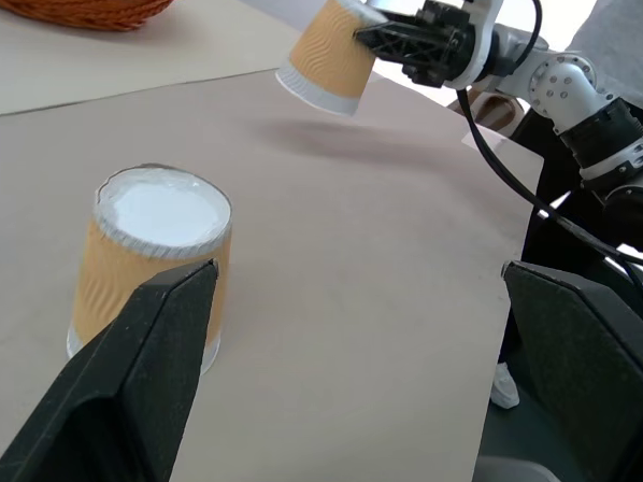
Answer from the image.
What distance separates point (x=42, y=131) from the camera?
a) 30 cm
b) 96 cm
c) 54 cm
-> a) 30 cm
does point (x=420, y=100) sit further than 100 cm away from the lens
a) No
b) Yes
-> a) No
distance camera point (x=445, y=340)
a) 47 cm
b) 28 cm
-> b) 28 cm
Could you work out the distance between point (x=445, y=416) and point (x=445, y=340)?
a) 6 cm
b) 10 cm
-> a) 6 cm
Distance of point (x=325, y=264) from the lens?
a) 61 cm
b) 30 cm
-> b) 30 cm
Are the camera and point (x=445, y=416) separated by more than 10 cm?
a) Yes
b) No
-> a) Yes
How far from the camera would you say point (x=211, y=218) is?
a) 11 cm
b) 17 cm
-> b) 17 cm
